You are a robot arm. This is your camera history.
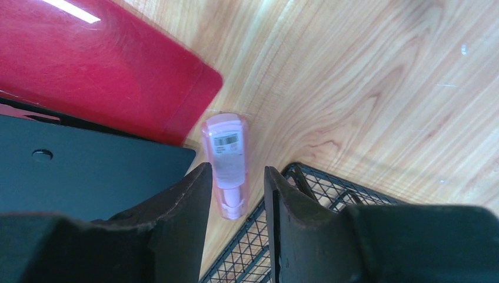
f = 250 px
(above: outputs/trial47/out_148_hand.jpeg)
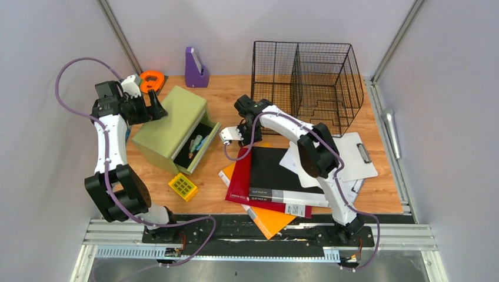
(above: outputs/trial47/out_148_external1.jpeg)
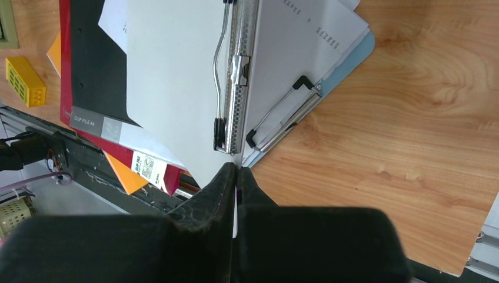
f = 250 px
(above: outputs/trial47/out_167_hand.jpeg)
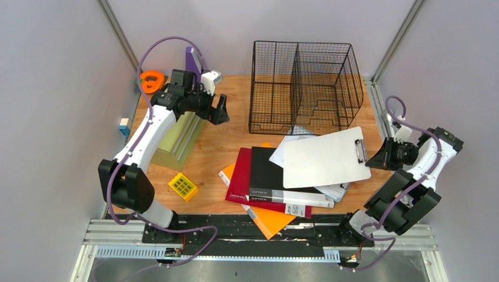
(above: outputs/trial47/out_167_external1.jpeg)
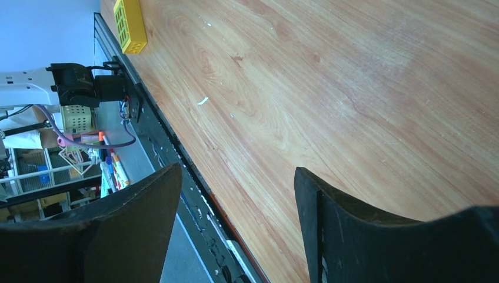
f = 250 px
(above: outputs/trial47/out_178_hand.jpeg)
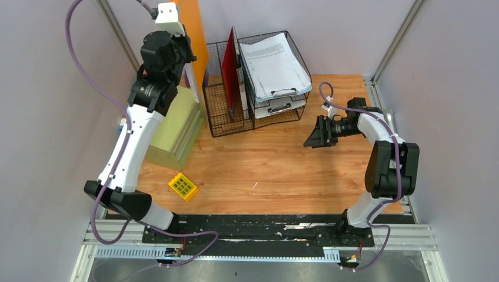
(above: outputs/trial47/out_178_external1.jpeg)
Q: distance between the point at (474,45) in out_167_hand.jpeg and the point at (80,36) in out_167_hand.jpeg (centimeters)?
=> ~49.4 centimetres
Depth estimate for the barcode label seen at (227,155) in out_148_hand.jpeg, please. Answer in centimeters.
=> ~14.9 centimetres
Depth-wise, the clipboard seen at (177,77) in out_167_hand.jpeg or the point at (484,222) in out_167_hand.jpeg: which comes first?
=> the point at (484,222) in out_167_hand.jpeg
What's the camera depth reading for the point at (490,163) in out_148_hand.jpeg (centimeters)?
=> ~22.4 centimetres
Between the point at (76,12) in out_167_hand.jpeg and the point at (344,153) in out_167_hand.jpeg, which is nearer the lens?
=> the point at (344,153) in out_167_hand.jpeg
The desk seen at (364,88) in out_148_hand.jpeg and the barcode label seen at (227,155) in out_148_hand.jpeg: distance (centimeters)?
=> ~9.5 centimetres
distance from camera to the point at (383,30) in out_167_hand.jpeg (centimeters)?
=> ~20.2 centimetres
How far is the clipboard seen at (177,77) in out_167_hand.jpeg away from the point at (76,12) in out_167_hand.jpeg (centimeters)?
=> ~23.0 centimetres
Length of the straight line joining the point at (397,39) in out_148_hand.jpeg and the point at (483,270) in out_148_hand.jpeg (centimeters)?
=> ~14.6 centimetres
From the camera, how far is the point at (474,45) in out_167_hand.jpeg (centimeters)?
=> ~17.7 centimetres
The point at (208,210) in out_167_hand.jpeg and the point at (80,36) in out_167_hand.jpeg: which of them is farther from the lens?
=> the point at (80,36) in out_167_hand.jpeg
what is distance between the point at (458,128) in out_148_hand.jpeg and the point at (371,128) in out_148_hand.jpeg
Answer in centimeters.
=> ~7.7 centimetres
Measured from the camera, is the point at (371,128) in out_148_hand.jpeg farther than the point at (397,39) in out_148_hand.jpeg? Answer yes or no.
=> yes
